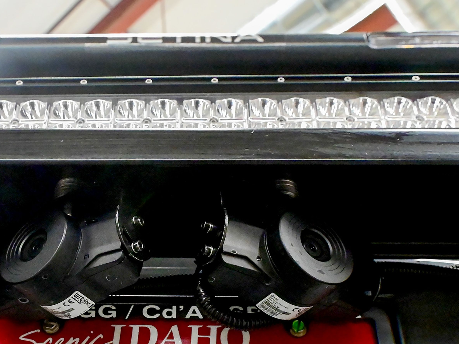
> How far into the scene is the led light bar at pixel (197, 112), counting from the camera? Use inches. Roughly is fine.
19 in
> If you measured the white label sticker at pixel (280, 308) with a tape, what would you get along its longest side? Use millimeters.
32 mm
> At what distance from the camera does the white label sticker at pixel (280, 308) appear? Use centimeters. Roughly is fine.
44 cm
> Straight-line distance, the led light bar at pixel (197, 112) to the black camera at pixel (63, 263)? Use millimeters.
162 mm
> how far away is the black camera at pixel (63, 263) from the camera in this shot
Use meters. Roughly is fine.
0.42 m
